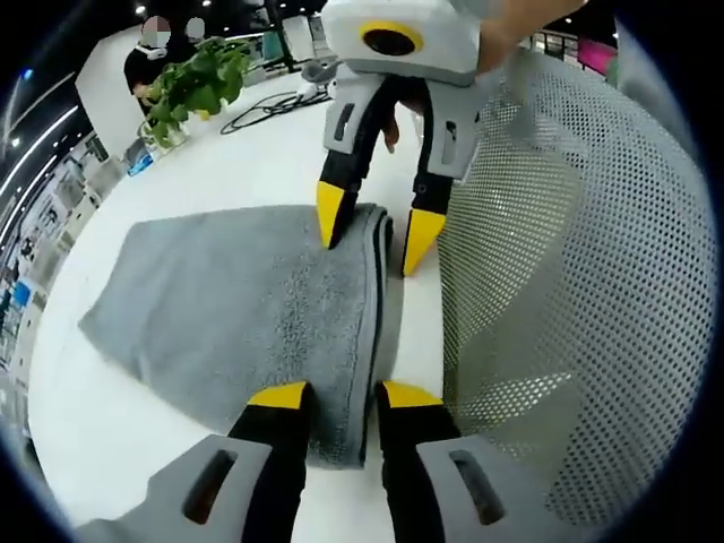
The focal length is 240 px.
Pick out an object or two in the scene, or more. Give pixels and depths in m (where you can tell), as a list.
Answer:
- grey towel (226,301): 0.156 m
- white counter (125,453)

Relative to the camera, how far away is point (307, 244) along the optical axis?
17.7 centimetres

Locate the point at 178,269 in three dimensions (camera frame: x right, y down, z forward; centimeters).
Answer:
(-16.5, -0.5, 17.9)

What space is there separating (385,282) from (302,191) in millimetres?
150

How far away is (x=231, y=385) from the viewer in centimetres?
11.8

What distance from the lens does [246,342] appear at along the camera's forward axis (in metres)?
0.136

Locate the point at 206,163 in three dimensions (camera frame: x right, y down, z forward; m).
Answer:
(-0.290, -0.218, 0.364)

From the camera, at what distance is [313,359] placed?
12.7cm

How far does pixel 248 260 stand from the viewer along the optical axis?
17.6cm

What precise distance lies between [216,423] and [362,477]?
0.296ft

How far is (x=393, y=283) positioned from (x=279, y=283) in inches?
3.10

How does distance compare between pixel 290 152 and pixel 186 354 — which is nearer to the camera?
pixel 186 354

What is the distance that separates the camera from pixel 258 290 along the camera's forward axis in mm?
159

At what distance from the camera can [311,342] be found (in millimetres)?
134

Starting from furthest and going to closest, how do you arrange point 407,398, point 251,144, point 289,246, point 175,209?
point 251,144 → point 175,209 → point 289,246 → point 407,398

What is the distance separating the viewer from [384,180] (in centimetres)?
23.8

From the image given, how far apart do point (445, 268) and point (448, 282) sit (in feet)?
0.039

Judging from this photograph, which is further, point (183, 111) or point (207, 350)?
point (183, 111)
